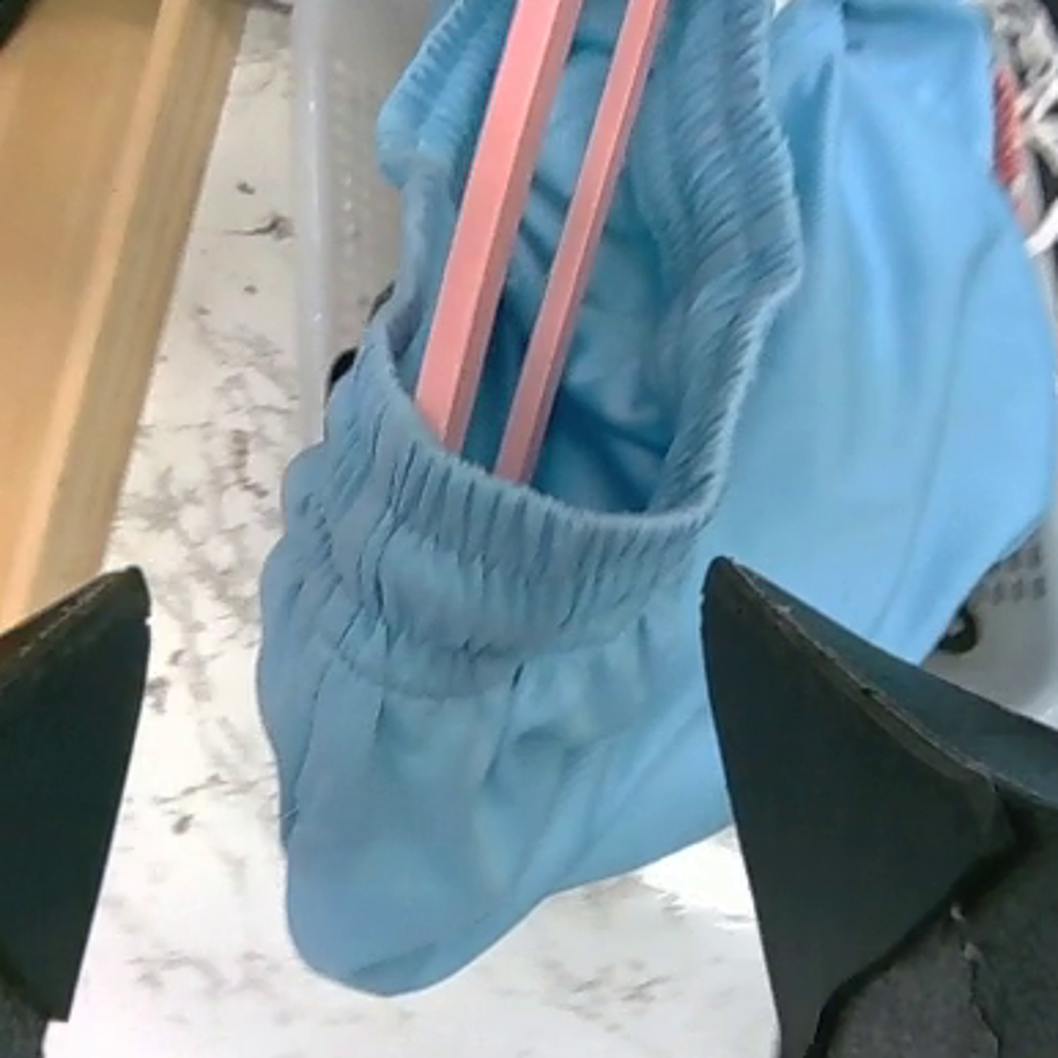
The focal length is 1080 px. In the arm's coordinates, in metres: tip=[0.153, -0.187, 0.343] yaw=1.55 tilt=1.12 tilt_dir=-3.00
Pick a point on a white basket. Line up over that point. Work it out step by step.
White basket: pixel (1042, 656)
Spot straight below the gripper: (485, 605)
Offset right in the picture ≈ 0.121 m
Offset up in the picture ≈ -0.005 m
Picture right, in the arm's axes = (cos(yaw), sin(yaw)) = (cos(1.55), sin(1.55)) = (0.021, 1.000)
Picture up, in the arm's axes = (-sin(yaw), cos(yaw)) = (-1.000, 0.021)
Move = offset right × picture right + offset up × picture up = 0.121 × (0.021, 1.000) + (-0.005) × (-1.000, 0.021) = (0.008, 0.121) m
Goal = tip + move = (0.153, -0.187) + (0.008, 0.121) = (0.161, -0.066) m
Distance to move = √(0.008² + 0.121²) = 0.121 m
Lined up before the move (within 0.02 m)? 0.121 ≥ 0.02, so no
